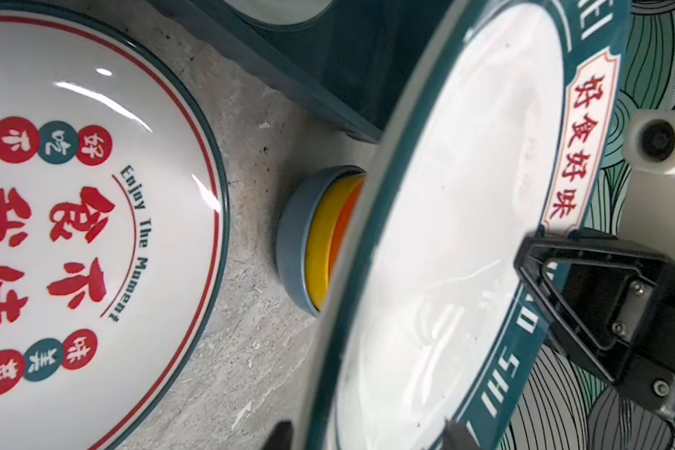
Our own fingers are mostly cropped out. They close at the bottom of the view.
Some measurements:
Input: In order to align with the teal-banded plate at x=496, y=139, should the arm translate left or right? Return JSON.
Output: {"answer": "right"}
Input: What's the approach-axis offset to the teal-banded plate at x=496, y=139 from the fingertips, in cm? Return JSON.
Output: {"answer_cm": 7.3}
